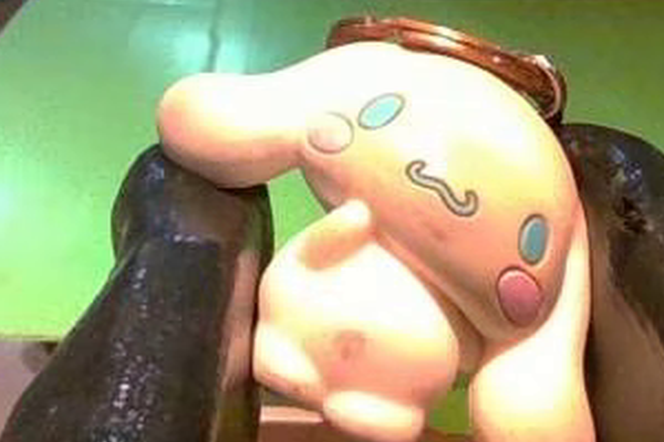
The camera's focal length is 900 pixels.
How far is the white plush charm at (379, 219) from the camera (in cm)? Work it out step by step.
Actual size ≈ 3.6 cm
Endpoints: (344, 45), (422, 423)
Size in the image = √((422 - 344)² + (423 - 45)²) = 386 px
Distance = focal length × actual size / size in the image = 900 × 3.6 / 386 = 8.4 cm
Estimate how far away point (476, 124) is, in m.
0.080
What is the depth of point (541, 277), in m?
0.079
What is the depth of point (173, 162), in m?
0.085
